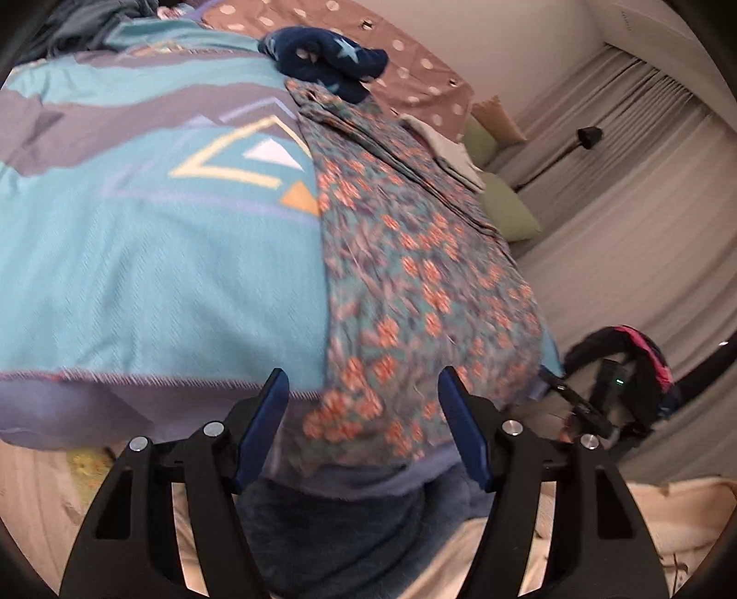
How far is the point at column 499, row 478 from the point at column 486, row 195?
A) 161.2 cm
B) 341.4 cm
A)
Depth-wise, which is further back, the point at column 342, row 219 or the point at column 199, row 275?
A) the point at column 199, row 275
B) the point at column 342, row 219
B)
Measure the point at column 199, row 275 to the point at column 340, row 224, straight line.
A) 18.0 cm
B) 5.8 cm
C) 10.2 cm
D) 31.9 cm
C)
Looking at this photo, what's the depth of the point at column 486, row 195?
A) 53.5 cm
B) 86.5 cm
C) 139.7 cm
C)
how far is the point at column 383, row 411 from the point at column 242, row 138 in real life
A) 22.0 cm
B) 46.6 cm
A)
The point at column 499, row 478 is how far from the camera?
A) 5.8 cm
B) 4.0 cm
A)
What's the depth to the point at column 242, row 138?
A) 3.0 cm
B) 18.1 cm
C) 9.9 cm
D) 5.4 cm
B)
